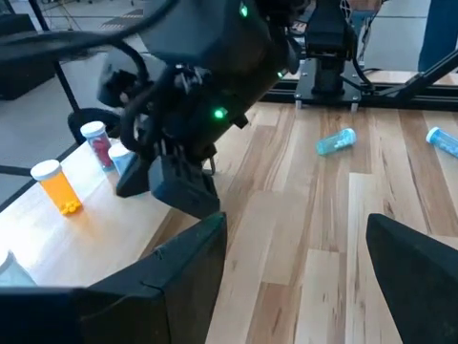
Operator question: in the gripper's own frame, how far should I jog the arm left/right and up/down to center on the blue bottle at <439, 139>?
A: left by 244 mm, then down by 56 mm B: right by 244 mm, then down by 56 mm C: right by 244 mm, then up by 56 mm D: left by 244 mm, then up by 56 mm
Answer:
B
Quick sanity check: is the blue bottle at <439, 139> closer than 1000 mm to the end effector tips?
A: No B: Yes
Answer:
B
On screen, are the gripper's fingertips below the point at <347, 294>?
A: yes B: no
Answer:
B
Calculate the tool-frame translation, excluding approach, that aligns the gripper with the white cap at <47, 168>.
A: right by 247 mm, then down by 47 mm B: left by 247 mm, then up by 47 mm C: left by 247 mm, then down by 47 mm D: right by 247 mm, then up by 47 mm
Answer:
C
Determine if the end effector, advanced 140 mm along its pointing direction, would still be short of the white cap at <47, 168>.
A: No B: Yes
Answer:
B
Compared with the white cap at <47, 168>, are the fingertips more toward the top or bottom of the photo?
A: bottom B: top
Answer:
A
